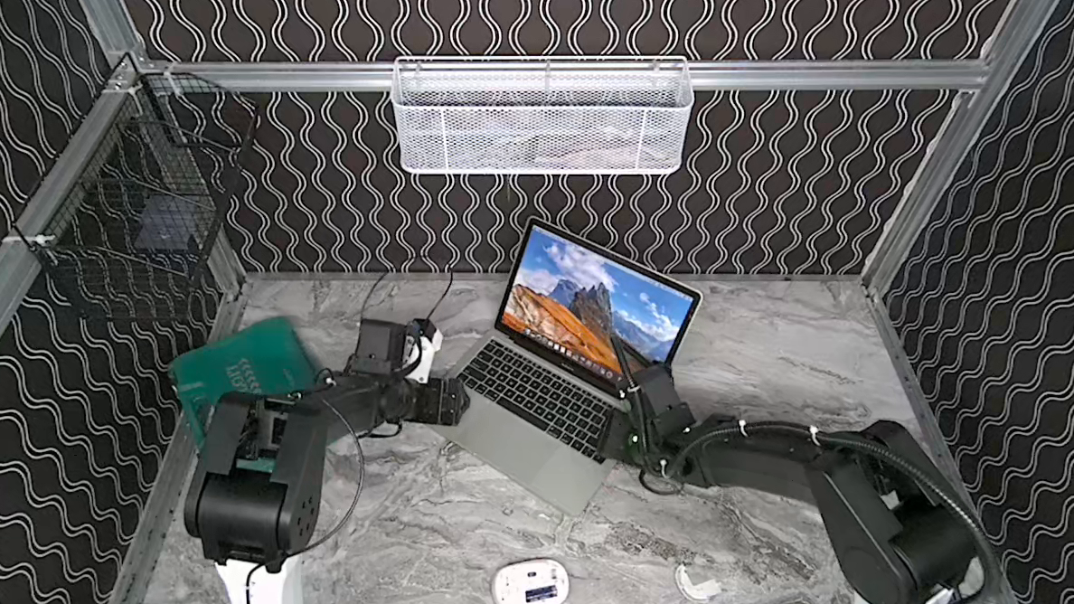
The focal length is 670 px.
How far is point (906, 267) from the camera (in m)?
1.193
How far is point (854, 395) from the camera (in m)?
1.064
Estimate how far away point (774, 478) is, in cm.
60.6
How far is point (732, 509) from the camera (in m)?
0.951
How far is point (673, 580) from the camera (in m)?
0.880
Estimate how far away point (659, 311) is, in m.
0.995
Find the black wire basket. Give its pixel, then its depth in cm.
(145, 202), 99.0 cm
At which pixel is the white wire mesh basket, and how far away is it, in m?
(519, 115), 1.042 m
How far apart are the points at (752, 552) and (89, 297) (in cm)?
93.2
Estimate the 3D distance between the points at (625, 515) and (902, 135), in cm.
72.5
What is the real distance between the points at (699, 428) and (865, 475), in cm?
20.2
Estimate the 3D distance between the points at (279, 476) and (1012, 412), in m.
0.949
